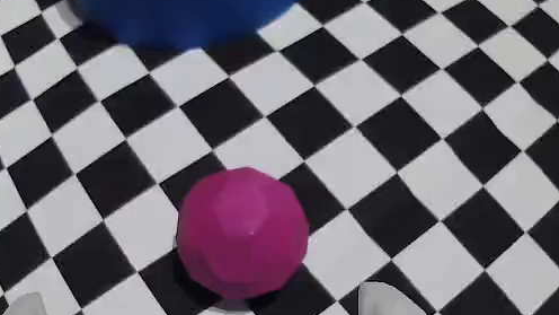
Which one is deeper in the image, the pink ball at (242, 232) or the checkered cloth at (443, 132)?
The checkered cloth is the farther one.

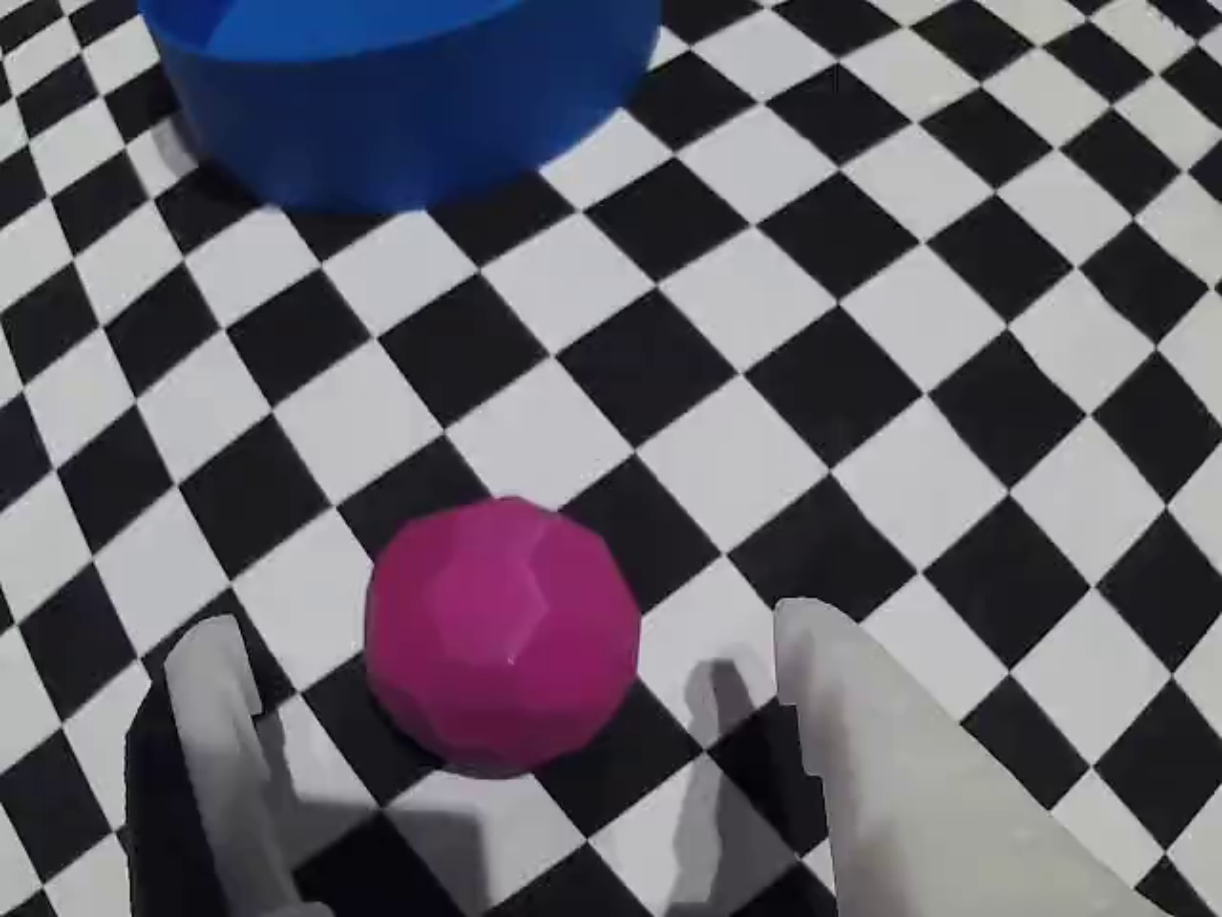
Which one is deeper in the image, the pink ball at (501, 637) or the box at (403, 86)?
The box is the farther one.

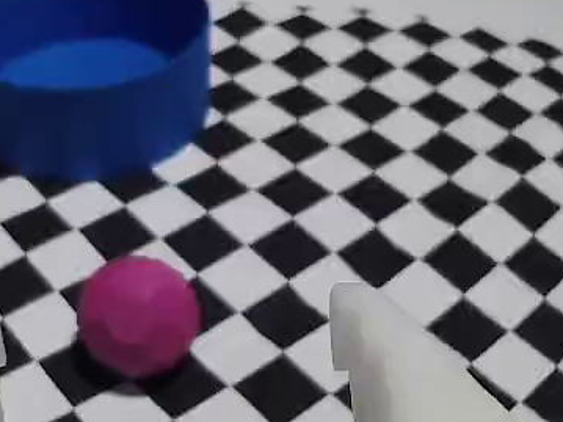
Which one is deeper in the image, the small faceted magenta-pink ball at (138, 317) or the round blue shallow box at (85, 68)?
The round blue shallow box is the farther one.

